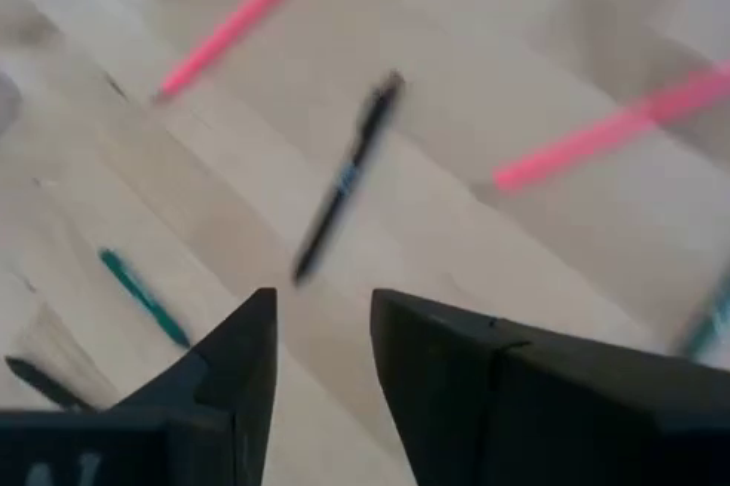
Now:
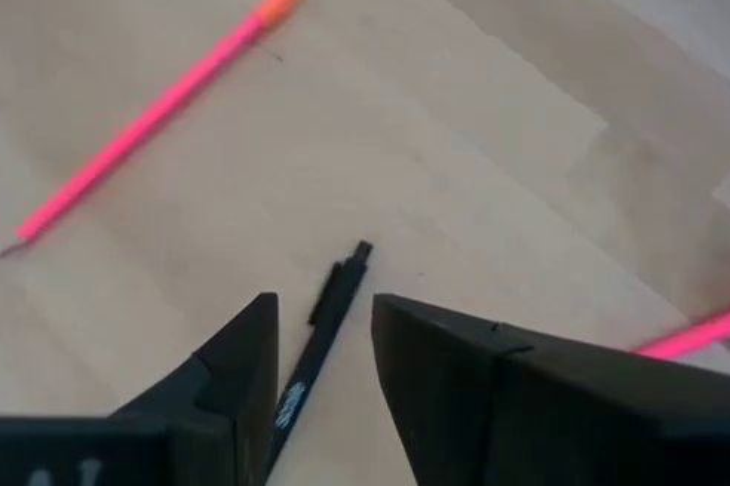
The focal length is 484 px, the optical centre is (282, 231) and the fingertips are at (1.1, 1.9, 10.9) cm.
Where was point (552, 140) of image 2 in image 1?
[528, 0]
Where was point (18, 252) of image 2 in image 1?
[162, 103]
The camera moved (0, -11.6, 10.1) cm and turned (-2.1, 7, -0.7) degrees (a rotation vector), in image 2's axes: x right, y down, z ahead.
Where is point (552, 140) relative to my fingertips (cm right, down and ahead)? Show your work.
Match in image 1: (528, 0)
Lens distortion: small
Without the rotation = (528, 0) rotated by (2.1, -7, 0.7) degrees = (464, -7)
Shift in y = -7 − 140 = -147 px
Pixels from centre = -7 − 231 = -238 px
Depth = (focal length × move down − pixels from centre × move ahead) ÷ shift = (484 × (-11.6) − (-238) × 10.1) ÷ (-147) = (-5614.4 − (-2403.8)) ÷ (-147) = -3210.6 ÷ (-147) = 21.8 cm
Right of the camera ≈ 12.3 cm
Down from the camera ≈ -4.2 cm
From the fingertips = (right, down, depth) − fingertips = (12.3, -4.2, 21.8) − (1.1, 1.9, 10.9) = (11.2, -6.1, 10.9) cm
If I closed now, would that point be between the fingertips? no
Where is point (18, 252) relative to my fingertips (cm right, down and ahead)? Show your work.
Match in image 1: (162, 103)
Lens distortion: small
Without the rotation = (162, 103) rotated by (2.1, -7, 0.7) degrees = (97, 76)
Shift in y = 76 − 252 = -176 px
Pixels from centre = 76 − 231 = -155 px
Depth = (focal length × move down − pixels from centre × move ahead) ÷ shift = (484 × (-11.6) − (-155) × 10.1) ÷ (-176) = (-5614.4 − (-1565.5)) ÷ (-176) = -4048.9 ÷ (-176) = 23.0 cm
Right of the camera = (x − centre x) × depth ÷ focal length = (18 − 282) × 23.0 ÷ 484 = -12.5 cm
Down from the camera = (y − centre y) × depth ÷ focal length = (252 − 231) × 23.0 ÷ 484 = 1.0 cm
From the fingertips = (right, down, depth) − fingertips = (-12.5, 1.0, 23.0) − (1.1, 1.9, 10.9) = (-13.6, -0.9, 12.1) cm
If I closed now, would that point be between the fingertips? no
